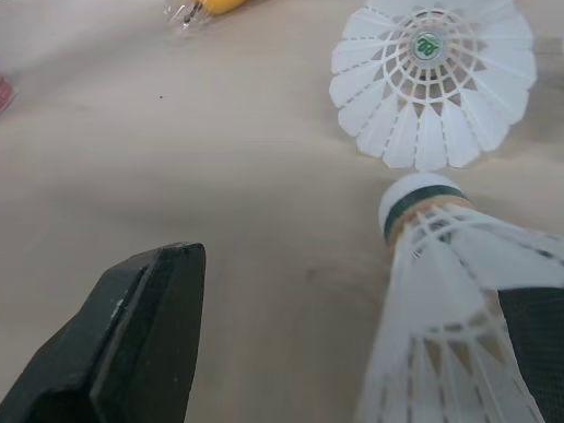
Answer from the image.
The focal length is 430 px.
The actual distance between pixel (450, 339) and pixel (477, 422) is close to 2 centimetres.
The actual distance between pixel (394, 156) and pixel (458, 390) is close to 9 centimetres.
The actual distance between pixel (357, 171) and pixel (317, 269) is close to 5 centimetres.
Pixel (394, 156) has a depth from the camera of 16 centimetres.
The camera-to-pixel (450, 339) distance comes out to 10 centimetres.
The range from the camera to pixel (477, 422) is 9 centimetres.
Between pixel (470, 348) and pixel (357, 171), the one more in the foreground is pixel (470, 348).
